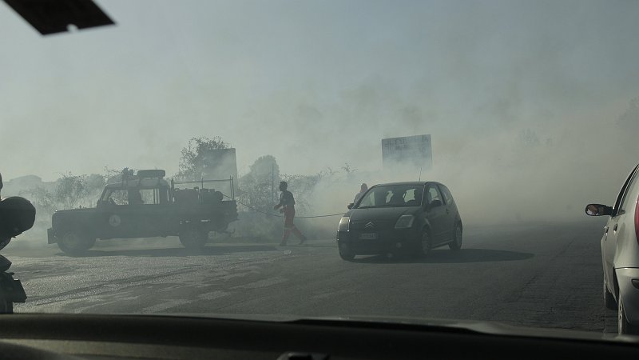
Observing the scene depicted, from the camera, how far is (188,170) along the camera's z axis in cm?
5006

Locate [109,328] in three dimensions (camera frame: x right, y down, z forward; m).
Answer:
(-0.87, 0.61, 2.76)

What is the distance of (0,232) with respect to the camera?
16.1 ft

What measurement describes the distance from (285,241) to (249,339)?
1651cm

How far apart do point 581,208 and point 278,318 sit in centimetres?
4321

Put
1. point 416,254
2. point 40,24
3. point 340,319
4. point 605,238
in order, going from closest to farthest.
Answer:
1. point 40,24
2. point 340,319
3. point 605,238
4. point 416,254

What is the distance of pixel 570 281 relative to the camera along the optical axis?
8.96 m

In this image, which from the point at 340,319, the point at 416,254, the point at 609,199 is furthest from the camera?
the point at 609,199

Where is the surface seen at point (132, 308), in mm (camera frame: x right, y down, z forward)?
(-2212, 1520, 7918)

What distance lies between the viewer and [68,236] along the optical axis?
19266 mm

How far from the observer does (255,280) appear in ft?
33.7

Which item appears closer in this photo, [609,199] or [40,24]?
[40,24]

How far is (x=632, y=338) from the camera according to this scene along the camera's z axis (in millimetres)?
2271

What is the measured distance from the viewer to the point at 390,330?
253 centimetres

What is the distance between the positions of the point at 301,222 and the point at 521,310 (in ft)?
83.8

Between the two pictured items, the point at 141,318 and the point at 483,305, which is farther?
the point at 483,305

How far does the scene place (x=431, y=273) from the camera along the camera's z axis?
10289 millimetres

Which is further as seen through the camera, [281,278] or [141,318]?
[281,278]

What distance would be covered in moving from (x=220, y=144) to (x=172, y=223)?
32.7m

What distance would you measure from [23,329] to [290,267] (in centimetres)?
937

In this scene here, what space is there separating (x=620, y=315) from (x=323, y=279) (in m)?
5.31

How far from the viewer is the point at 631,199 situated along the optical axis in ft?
17.7

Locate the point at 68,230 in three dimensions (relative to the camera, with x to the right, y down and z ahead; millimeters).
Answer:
(-7254, 1465, 19281)
